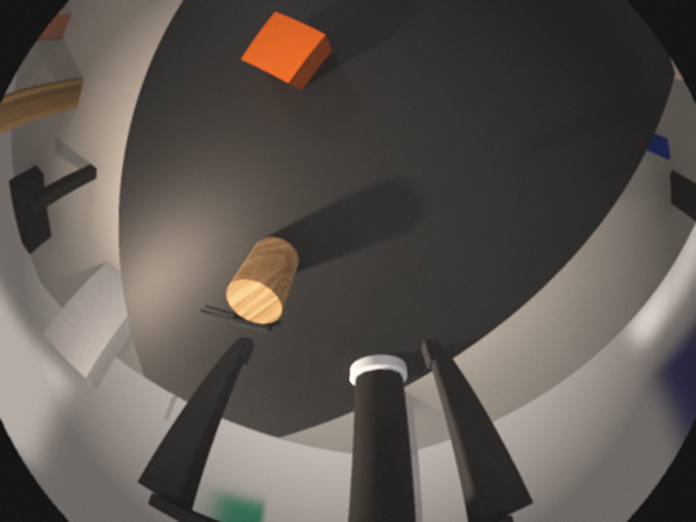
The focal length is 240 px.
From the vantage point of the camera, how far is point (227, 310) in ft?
0.954

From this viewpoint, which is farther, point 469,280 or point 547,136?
point 469,280

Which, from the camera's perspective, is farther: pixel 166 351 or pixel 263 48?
pixel 166 351

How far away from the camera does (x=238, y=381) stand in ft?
1.365

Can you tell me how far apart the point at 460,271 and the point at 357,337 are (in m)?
0.158

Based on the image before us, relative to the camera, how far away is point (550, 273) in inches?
9.36

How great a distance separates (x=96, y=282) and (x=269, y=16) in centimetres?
225.5

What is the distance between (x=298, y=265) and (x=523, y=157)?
9.96 inches

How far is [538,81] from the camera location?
0.121 m

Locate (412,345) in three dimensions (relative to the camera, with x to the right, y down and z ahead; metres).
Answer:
(0.092, 0.120, 0.314)

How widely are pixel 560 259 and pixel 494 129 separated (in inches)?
7.94

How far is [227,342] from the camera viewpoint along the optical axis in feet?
1.097

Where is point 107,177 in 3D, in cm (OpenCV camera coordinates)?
(-159.5, -55.1, 91.5)

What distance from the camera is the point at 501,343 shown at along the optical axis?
5.295 ft

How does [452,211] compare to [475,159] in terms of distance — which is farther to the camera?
[452,211]

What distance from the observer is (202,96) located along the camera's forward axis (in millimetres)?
147

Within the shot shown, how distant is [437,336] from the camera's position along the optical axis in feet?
0.995
